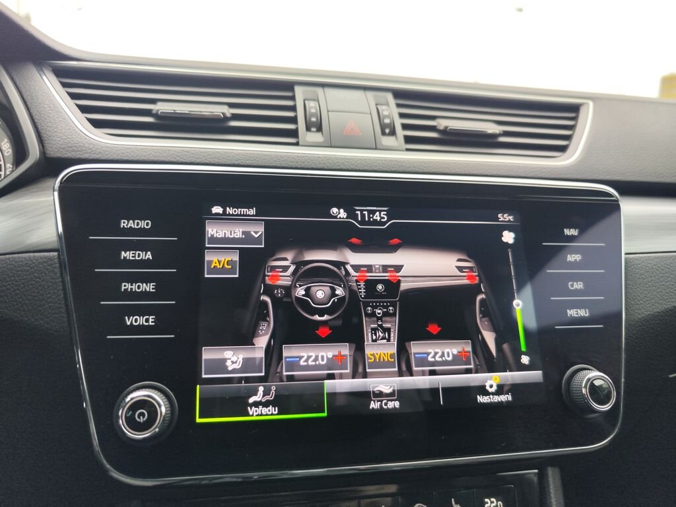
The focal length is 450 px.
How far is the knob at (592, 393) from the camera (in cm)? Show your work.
Edges: (562, 390), (616, 390)
Actual span ≈ 2.7 cm
Span in the image = 616 - 562 = 54 px
Depth = focal length · actual span / span in the image = 450 · 2.7 / 54 = 22.5 cm
